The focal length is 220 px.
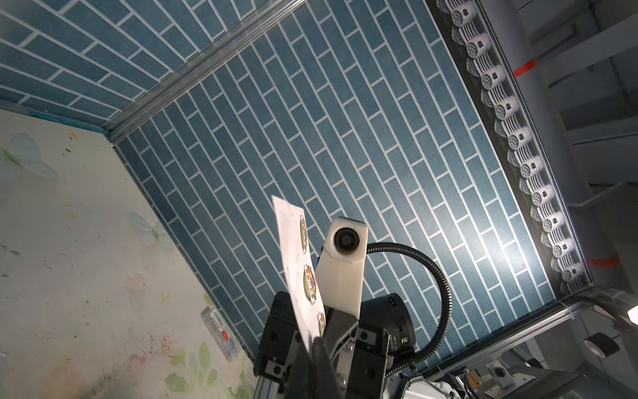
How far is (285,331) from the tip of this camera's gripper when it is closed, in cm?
9.3

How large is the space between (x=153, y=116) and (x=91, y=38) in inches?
8.53

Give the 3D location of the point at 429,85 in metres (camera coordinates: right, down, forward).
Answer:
(0.302, -0.306, 0.570)

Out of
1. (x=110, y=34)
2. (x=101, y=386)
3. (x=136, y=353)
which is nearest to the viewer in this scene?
(x=101, y=386)

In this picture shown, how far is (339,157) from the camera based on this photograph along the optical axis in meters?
0.60

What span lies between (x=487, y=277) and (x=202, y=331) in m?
0.76

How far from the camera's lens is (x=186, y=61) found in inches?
21.39

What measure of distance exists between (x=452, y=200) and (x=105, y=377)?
769 millimetres

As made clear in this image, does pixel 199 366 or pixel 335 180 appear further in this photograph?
pixel 335 180

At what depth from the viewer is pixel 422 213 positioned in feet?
1.99

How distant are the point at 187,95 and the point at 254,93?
0.17 metres

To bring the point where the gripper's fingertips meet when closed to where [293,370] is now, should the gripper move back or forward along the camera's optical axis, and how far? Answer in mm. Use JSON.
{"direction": "back", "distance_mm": 23}

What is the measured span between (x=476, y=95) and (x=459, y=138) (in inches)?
4.07

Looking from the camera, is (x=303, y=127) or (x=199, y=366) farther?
(x=303, y=127)

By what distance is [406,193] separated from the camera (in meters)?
0.60

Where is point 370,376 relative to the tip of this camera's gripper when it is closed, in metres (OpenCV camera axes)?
(0.043, 0.060, 0.068)

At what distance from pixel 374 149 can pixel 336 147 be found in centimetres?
10.1

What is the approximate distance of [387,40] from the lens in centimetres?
56.1

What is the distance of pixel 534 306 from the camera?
0.63 m

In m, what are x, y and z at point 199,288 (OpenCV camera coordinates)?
(-0.290, 0.180, 0.578)

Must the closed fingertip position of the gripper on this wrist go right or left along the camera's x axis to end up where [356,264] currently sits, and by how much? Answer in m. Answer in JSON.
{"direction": "right", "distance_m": 0.035}

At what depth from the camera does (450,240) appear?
612 mm

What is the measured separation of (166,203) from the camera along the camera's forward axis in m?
0.62

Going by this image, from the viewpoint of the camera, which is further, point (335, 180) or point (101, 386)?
point (335, 180)

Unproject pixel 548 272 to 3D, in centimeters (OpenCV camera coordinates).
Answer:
(65.4, 15.0, 61.6)

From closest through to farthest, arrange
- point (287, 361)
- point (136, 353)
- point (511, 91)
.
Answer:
point (287, 361)
point (136, 353)
point (511, 91)

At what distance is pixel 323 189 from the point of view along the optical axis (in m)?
0.61
